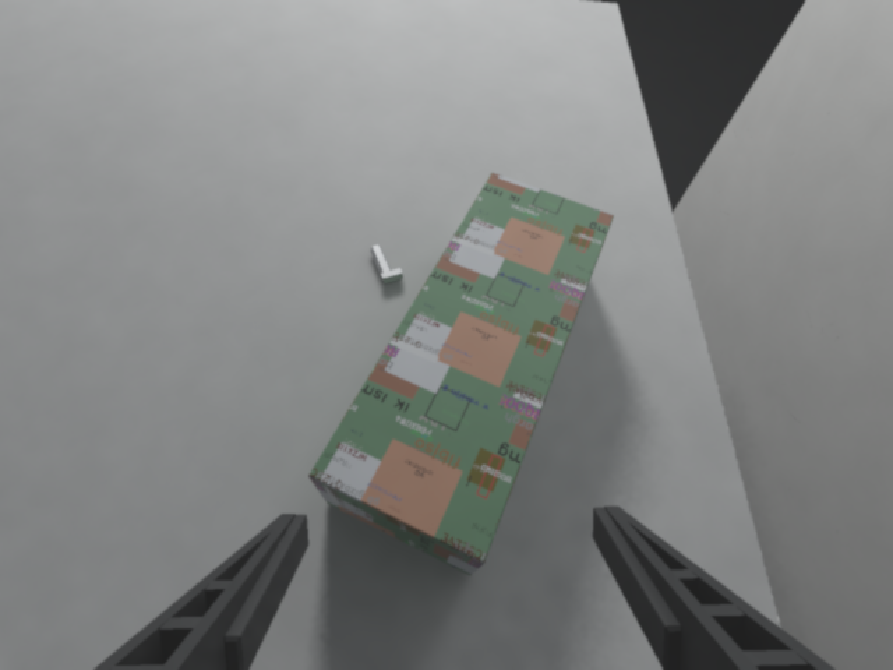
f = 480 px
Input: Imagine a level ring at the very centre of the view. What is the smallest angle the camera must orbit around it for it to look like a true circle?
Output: 31 degrees.
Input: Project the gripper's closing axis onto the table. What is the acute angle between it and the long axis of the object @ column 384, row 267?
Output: 69 degrees.
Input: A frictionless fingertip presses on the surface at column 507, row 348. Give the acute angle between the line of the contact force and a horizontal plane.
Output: 90 degrees.
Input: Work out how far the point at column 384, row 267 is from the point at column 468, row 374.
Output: 15 cm.
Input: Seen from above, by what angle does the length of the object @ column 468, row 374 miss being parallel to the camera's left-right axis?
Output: 66 degrees.
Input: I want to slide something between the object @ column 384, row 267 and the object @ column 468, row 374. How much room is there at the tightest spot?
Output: 4 cm.
